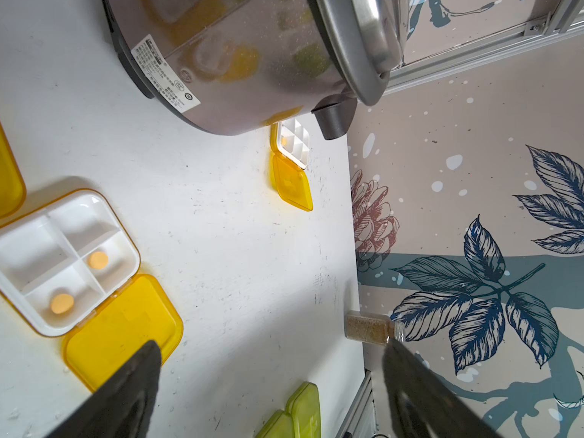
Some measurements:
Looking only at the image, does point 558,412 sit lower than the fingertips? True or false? True.
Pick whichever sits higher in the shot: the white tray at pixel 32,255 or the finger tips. The white tray at pixel 32,255 is higher in the shot.
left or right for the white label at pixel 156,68 The white label at pixel 156,68? left.
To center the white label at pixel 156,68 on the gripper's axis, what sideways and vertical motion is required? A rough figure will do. It's 8 centimetres left and 9 centimetres up in the gripper's frame.
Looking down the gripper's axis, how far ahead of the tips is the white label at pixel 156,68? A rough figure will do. 14 centimetres or so.
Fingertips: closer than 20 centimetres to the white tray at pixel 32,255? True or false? True.
